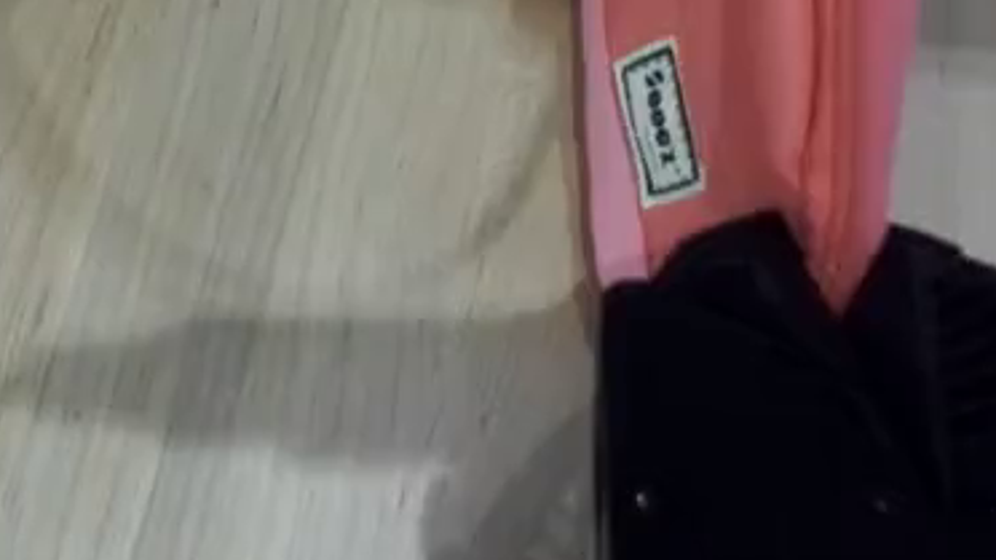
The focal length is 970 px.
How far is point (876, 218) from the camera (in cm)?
19.0
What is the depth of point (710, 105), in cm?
21.7
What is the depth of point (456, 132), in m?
0.265
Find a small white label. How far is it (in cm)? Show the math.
Location: (651, 100)
Opposite edges: (643, 50), (674, 199)
Apparent size = sqrt((674 - 643)^2 + (199 - 50)^2) = 152 px
Actual size ≈ 3.7 cm
Distance from the camera = focal length * actual size / apparent size = 970 * 3.7 / 152 = 23.6 cm
